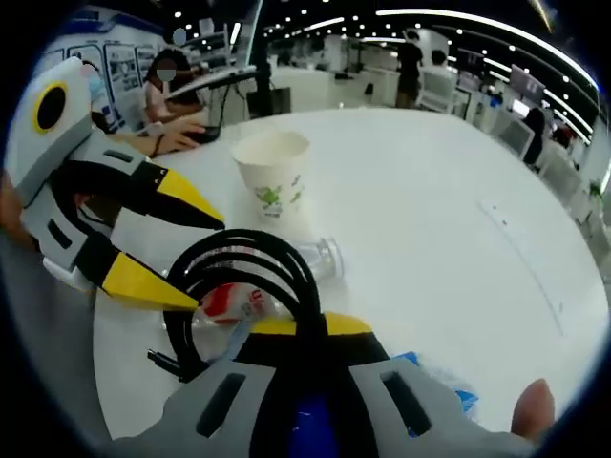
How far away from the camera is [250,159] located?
176 millimetres

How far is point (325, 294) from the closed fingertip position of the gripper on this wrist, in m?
0.03

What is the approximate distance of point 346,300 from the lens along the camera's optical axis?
0.514ft

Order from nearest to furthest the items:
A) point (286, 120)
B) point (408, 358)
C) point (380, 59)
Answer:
point (408, 358), point (286, 120), point (380, 59)

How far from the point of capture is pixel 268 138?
19.1cm

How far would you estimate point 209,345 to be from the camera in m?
0.13

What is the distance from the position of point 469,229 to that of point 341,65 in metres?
5.26

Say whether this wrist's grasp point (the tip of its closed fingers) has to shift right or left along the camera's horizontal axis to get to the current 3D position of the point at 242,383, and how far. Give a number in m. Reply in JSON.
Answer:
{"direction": "left", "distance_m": 0.035}

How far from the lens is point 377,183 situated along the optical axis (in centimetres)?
26.5

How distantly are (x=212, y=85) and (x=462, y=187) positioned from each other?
0.64 m

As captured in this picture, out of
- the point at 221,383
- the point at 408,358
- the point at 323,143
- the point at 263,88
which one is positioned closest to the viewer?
the point at 221,383

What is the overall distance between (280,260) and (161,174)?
90 mm

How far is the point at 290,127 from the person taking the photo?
415mm

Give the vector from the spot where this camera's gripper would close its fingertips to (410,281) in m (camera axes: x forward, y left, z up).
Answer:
(0.037, -0.082, 0.004)

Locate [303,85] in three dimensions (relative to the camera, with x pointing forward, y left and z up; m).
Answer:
(1.536, 0.061, 1.277)

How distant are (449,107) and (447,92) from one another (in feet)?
0.67

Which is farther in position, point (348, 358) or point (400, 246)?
point (400, 246)

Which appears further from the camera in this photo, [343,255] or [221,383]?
[343,255]

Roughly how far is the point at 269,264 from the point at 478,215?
0.30 meters

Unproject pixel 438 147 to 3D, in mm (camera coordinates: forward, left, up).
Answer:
(373, -297, 179)

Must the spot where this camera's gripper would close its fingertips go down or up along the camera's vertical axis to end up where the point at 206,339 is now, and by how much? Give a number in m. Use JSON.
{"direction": "down", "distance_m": 0.037}

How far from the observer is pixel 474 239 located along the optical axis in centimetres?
19.3

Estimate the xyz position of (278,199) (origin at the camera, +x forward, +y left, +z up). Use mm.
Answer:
(186, 29, 23)

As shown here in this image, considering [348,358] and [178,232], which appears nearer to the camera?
[348,358]

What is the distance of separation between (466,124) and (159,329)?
1.10 meters

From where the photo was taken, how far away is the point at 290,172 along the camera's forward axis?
16.8 cm

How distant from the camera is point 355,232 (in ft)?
0.68
